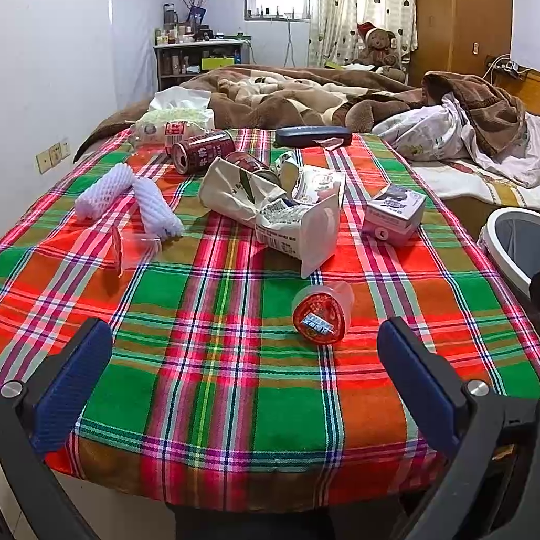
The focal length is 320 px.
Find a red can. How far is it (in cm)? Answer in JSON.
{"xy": [196, 152], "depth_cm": 43.4}
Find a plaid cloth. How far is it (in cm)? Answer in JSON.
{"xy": [213, 406], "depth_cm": 17.1}
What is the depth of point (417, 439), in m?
0.143
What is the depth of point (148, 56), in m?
2.112
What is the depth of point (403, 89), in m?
1.368
